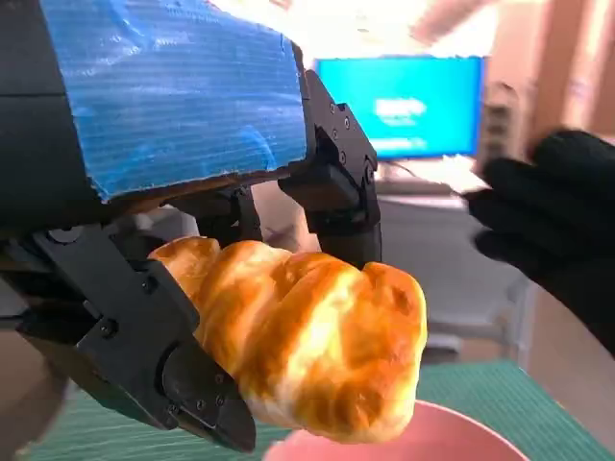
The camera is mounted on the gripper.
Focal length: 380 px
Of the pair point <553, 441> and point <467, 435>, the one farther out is point <553, 441>.
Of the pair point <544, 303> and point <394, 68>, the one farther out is point <544, 303>.
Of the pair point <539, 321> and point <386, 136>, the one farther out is point <539, 321>.
